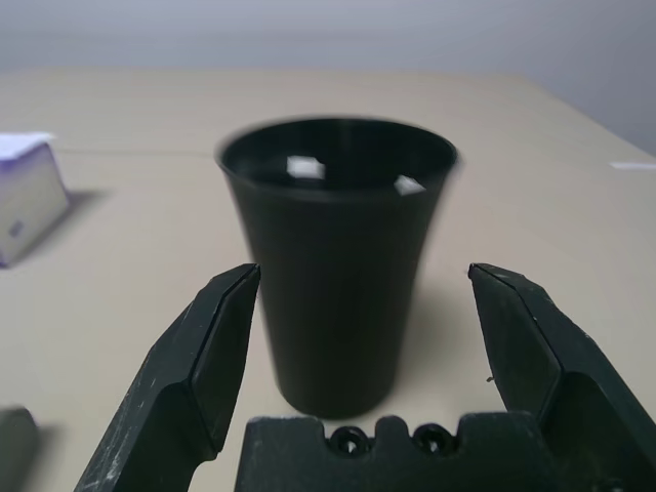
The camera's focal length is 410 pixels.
The distance between the camera and the black cup located at (338, 255) comes out to 5 inches.
Between the spot at (461, 147) and the spot at (404, 193), the one lying at greater depth is the spot at (461, 147).
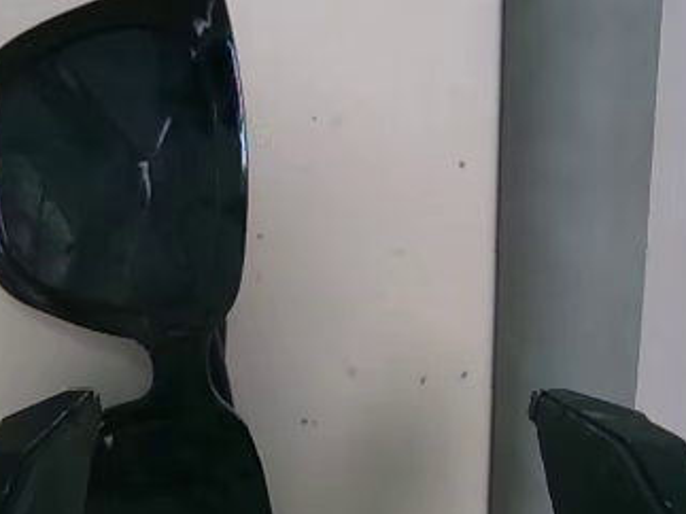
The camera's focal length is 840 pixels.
The distance between the camera and the black sunglasses located at (119, 164) comes out to 6 inches.
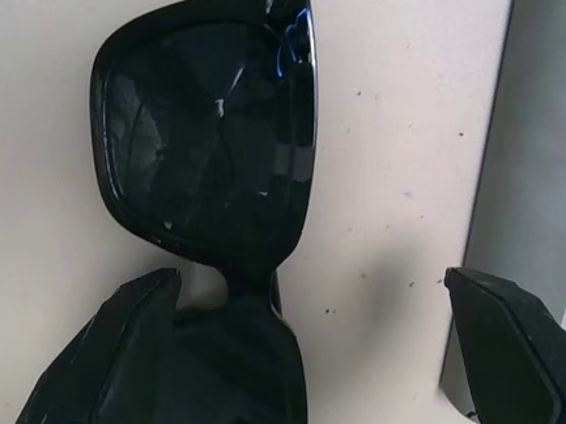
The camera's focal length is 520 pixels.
The distance between the camera and the black sunglasses located at (208, 155) comes out to 5 inches.
